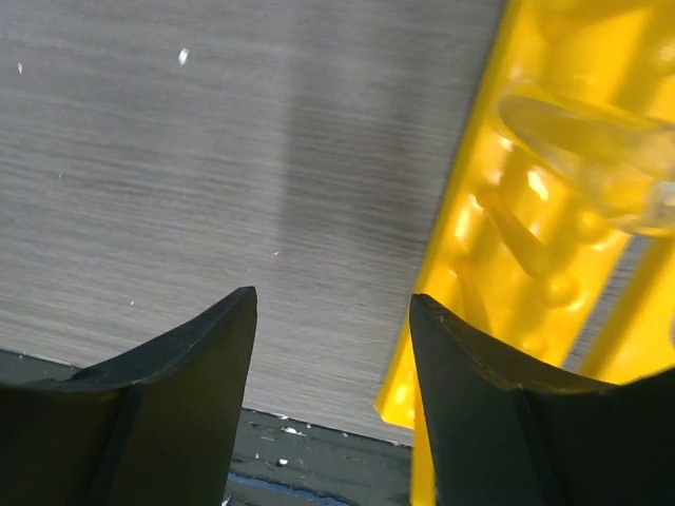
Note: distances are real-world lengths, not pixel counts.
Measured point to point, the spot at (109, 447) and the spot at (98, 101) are eighteen centimetres apart.
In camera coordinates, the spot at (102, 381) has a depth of seven centimetres.
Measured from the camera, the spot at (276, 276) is twenty-one centimetres away.
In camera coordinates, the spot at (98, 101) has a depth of nineteen centimetres.
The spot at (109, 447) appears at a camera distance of six centimetres.
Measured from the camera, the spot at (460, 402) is nine centimetres away.
